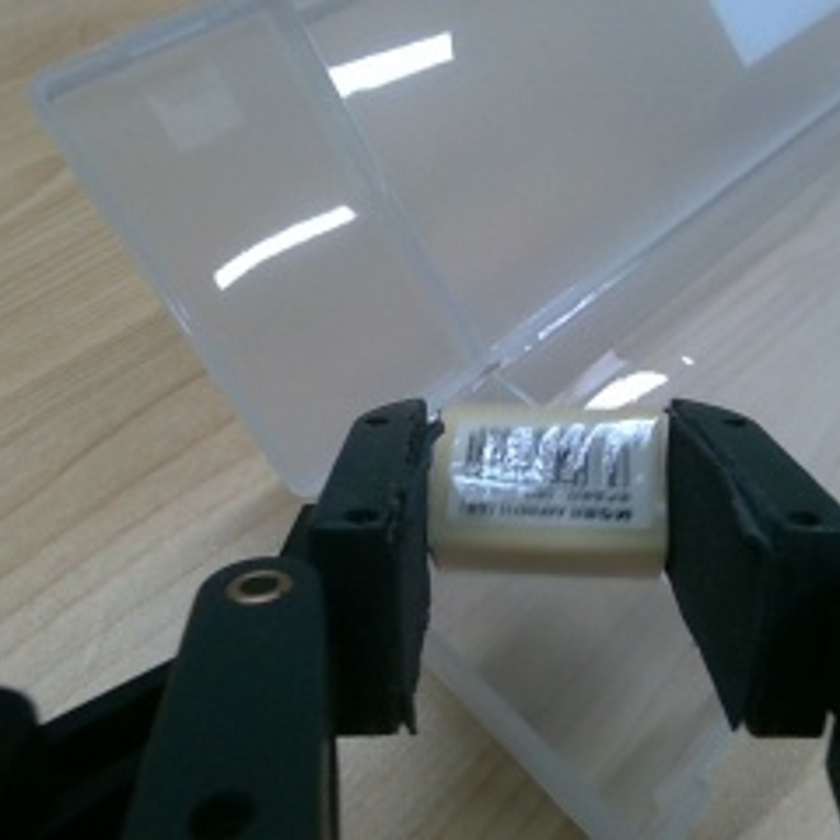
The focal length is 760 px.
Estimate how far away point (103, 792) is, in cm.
6.2
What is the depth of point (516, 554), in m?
0.09
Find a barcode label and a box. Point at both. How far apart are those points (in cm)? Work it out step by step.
Barcode label: at (568, 474), depth ≈ 9.4 cm
Box: at (722, 201), depth ≈ 18.2 cm
Offset in the image plane ≈ 7.6 cm
Depth offset = 18.2 - 9.4 = 8.8 cm
Distance = sqrt(offset in the image plane^2 + depth offset^2) = sqrt(7.6^2 + 8.8^2) = 11.6 cm
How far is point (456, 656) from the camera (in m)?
0.13
